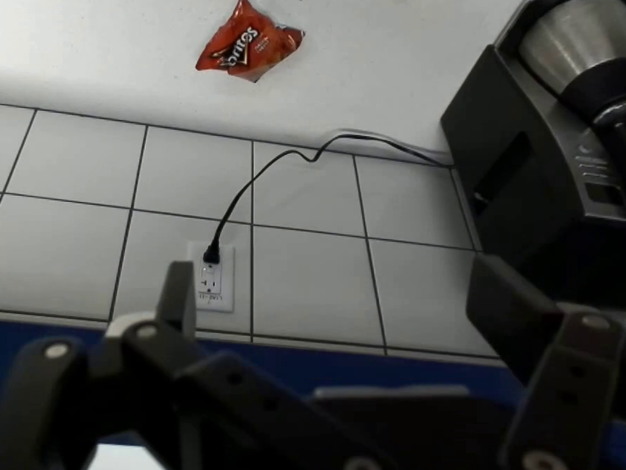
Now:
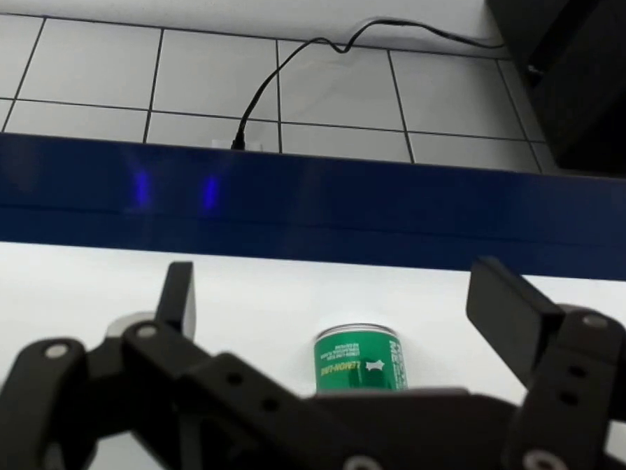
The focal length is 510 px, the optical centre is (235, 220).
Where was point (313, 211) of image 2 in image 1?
hidden
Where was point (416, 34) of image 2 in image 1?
[379, 145]
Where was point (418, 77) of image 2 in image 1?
[380, 182]
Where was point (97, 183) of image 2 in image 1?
hidden
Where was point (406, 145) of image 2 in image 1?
[367, 252]
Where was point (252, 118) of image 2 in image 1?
[227, 222]
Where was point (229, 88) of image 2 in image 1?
[207, 188]
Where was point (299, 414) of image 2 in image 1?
on the gripper
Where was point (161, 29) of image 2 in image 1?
[145, 125]
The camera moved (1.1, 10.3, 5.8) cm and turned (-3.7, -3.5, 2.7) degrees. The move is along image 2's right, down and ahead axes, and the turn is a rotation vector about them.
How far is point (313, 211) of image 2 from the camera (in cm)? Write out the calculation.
Same point in image 1: hidden, so can't triangulate
Depth ≈ 28.4 cm
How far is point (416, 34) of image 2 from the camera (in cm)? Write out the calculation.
Same point in image 1: (379, 145)
Lens distortion: small
Corrected for the turn = (379, 145) rotated by (3.7, 3.5, -2.7) degrees = (411, 101)
Disparity in y = 101 - 34 = 67 px
Pixels from centre = 101 - 220 = -119 px
Depth = (focal length * move down - pixels from centre * move ahead) / disparity = (510 * 10.3 - (-119) * 5.8) / 67 = (5253 - (-690.2)) / 67 = 5943.2 / 67 = 88.7 cm
